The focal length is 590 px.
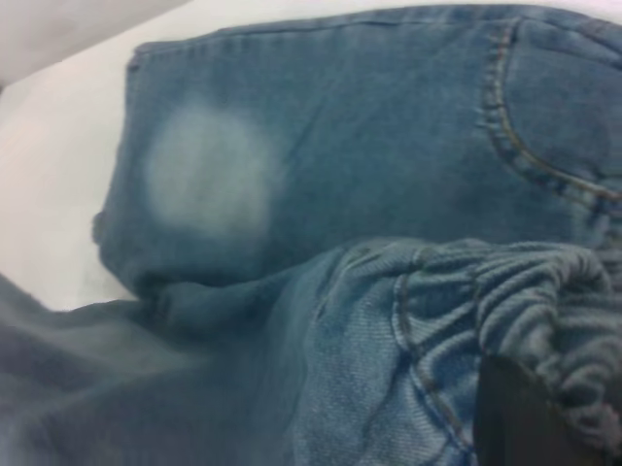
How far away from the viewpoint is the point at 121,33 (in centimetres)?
65.4

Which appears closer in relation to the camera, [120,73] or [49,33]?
[120,73]

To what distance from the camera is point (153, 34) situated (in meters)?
0.589

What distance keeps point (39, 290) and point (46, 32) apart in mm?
347

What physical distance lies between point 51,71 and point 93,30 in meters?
0.093

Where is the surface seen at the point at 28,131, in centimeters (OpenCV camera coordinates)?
(-36.8, -14.3, 79.5)

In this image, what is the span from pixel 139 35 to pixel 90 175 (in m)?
0.154

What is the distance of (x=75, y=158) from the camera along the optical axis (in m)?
0.673

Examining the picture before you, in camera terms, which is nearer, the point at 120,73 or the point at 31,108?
the point at 120,73

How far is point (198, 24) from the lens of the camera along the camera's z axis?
52.8 cm

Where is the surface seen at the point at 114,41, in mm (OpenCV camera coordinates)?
(-209, -217, 654)

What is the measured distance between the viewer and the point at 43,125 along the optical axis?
76.1 cm

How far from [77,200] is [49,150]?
0.127 m

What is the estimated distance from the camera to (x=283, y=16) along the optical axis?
1.459 ft

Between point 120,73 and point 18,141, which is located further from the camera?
point 18,141

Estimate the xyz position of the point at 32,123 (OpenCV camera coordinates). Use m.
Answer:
(-0.360, -0.152, 0.788)

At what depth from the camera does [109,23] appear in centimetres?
69.0

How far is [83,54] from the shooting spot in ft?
2.332

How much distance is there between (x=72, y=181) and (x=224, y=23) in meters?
0.279

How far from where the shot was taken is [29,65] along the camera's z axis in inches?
34.15

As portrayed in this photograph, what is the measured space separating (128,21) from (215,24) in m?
0.197
